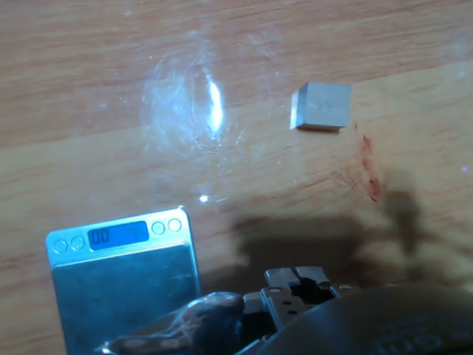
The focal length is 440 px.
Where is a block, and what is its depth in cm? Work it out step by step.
Location: (321, 100)
Edges: (319, 129), (322, 83)
Apparent size = √((322 − 319)² + (129 − 83)²) = 46 px
True size ≈ 3.2 cm
Distance = focal length × true size / apparent size = 440 × 3.2 / 46 = 30.6 cm
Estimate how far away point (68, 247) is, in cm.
32.9
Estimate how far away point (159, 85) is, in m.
0.34
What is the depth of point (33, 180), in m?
0.34
